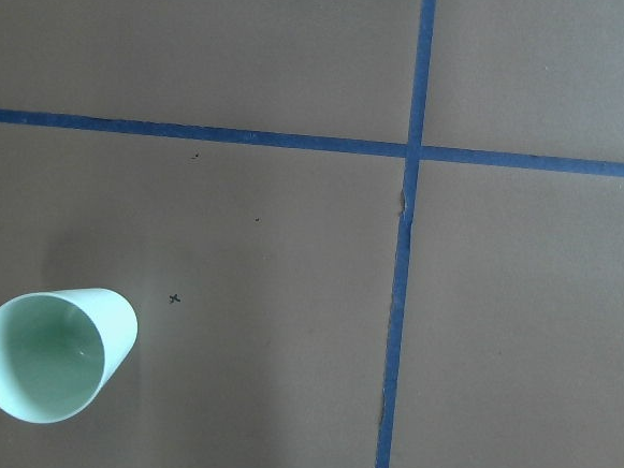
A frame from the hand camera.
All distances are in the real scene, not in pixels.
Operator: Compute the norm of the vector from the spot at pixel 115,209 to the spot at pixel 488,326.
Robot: Somewhere around 0.288 m.
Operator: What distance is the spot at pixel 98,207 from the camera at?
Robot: About 0.364 m from the camera.
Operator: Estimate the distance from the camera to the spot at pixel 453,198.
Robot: I'd say 0.364 m.
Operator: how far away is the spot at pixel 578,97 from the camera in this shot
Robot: That's 0.361 m.
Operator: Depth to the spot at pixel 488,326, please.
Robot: It's roughly 0.369 m from the lens.
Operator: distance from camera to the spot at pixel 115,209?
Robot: Maybe 0.364 m.
